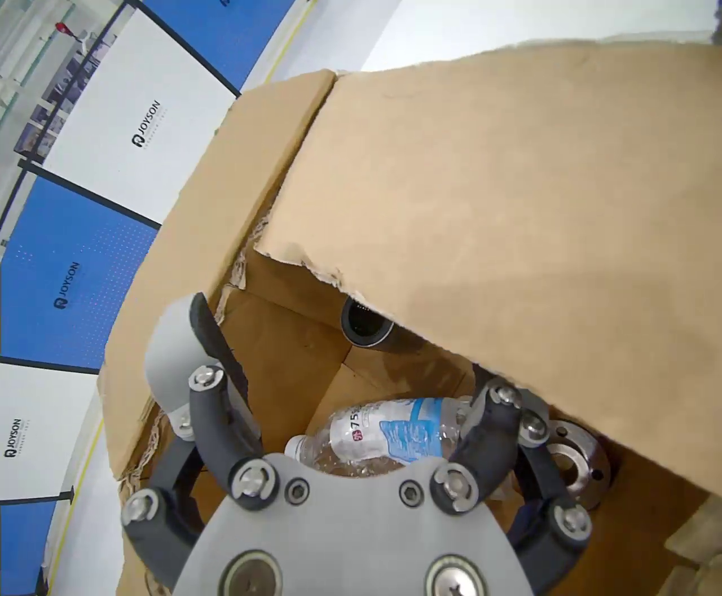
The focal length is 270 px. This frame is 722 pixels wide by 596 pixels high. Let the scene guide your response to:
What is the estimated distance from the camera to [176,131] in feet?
7.035

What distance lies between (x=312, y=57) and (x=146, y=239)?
2.028 meters

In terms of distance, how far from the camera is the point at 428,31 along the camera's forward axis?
405 millimetres

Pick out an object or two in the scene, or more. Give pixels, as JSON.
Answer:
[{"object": "bottle", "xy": [388, 432]}, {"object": "dark tube", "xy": [363, 327]}]

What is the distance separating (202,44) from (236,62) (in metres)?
0.296

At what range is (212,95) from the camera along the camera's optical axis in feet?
7.309

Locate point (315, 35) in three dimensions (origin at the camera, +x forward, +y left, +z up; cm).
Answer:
(217.9, 30.6, 229.7)

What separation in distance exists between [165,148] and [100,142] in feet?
1.456

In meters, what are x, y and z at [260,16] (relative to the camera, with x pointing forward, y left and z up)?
(2.260, 0.823, 2.612)

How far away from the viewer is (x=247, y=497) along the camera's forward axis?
0.200ft

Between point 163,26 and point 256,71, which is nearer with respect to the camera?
point 163,26

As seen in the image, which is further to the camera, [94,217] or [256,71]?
[256,71]

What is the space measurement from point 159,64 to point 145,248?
1.440 metres

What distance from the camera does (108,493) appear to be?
1916 millimetres

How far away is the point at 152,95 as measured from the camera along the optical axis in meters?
1.955

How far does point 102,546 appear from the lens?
178.1 cm

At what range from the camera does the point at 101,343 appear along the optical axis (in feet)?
7.310
